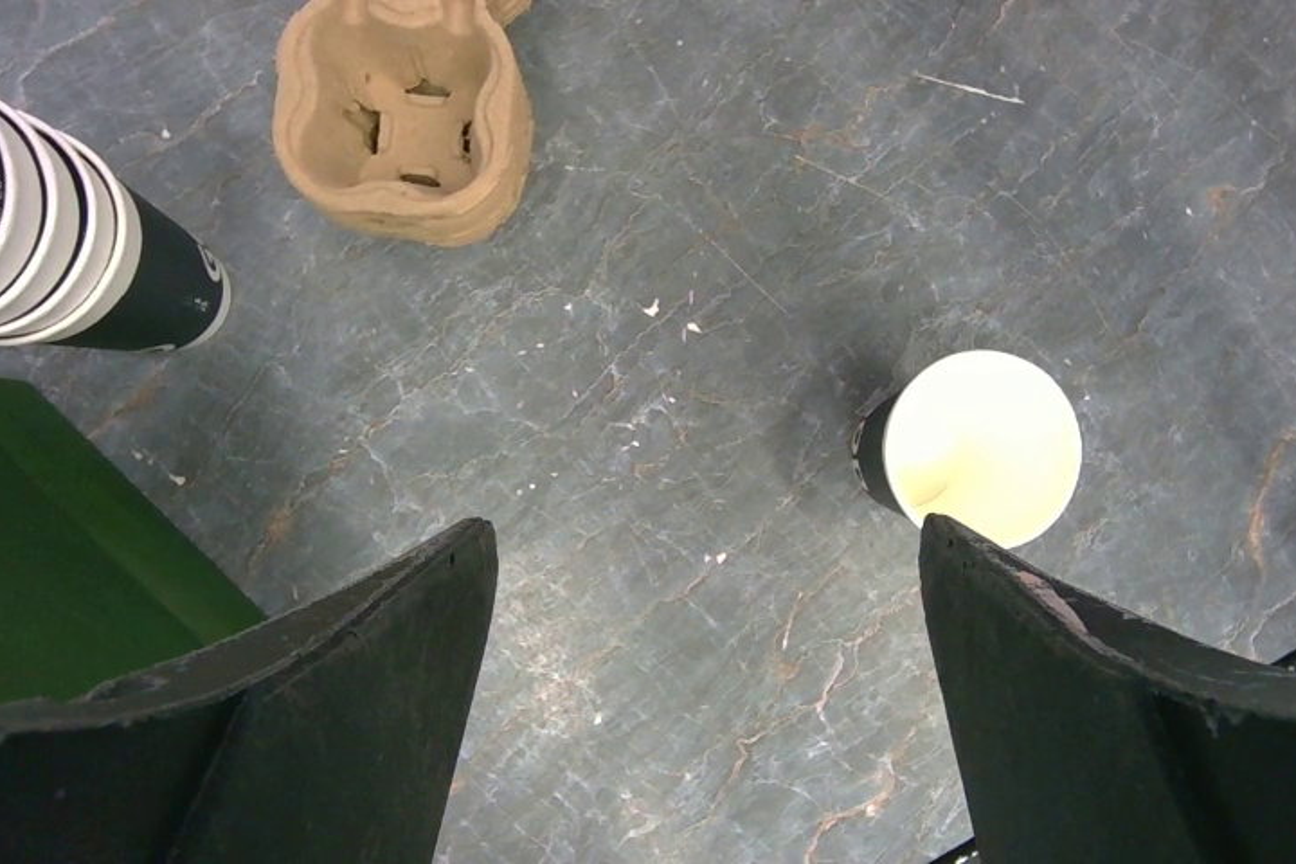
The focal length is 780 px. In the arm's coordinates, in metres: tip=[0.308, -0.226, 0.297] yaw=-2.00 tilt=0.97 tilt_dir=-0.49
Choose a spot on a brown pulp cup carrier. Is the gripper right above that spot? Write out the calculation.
Brown pulp cup carrier: pixel (402, 112)
Where the gripper would land: (666, 510)
Gap right in the picture ~ -0.133 m
Gap up in the picture ~ 0.200 m
Picture right, in the arm's axes = (cos(yaw), sin(yaw)) = (cos(-2.00), sin(-2.00)) = (-0.416, -0.909)
Picture up, in the arm's axes = (-sin(yaw), cos(yaw)) = (0.909, -0.416)
Move = gap right * picture right + gap up * picture up = -0.133 * (-0.416, -0.909) + 0.200 * (0.909, -0.416) = (0.237, 0.038) m
New position = tip + move = (0.308, -0.226) + (0.237, 0.038) = (0.545, -0.188) m
Distance to move = sqrt(0.237**2 + 0.038**2) = 0.240 m
Lined up (within 0.02 m)? 0.240 >= 0.02, so no
